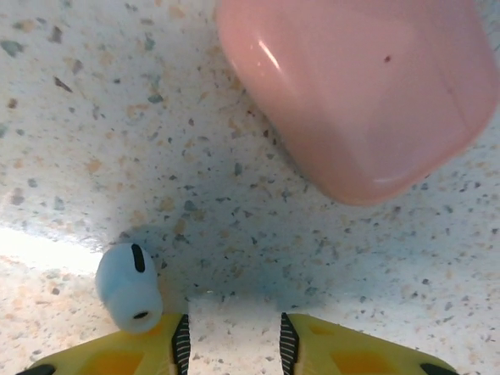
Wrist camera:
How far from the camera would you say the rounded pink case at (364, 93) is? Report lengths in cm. Estimated at 6.2 centimeters.
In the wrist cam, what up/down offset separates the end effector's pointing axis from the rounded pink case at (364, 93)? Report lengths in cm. Move 6.4 centimeters up.
